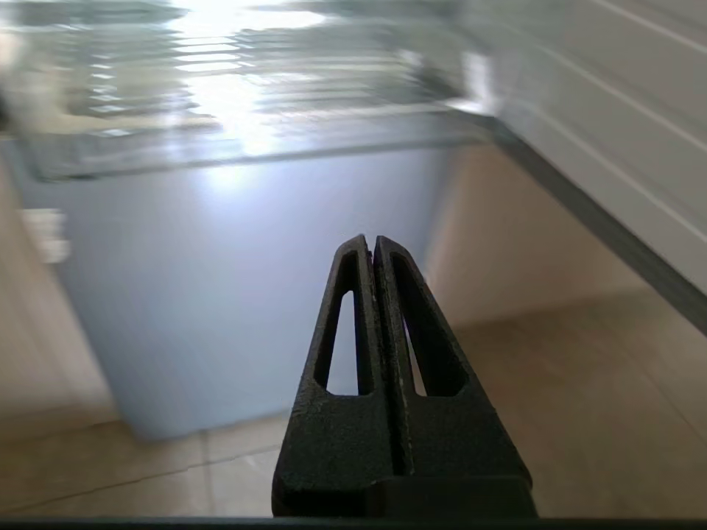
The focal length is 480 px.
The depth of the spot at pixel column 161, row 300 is 29.6 in.
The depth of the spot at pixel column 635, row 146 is 16.6 in.
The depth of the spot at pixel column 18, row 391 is 35.9 in.
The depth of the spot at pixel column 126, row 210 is 24.5 in.
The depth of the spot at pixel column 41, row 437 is 40.7 in.
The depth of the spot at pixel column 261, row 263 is 30.3 in.
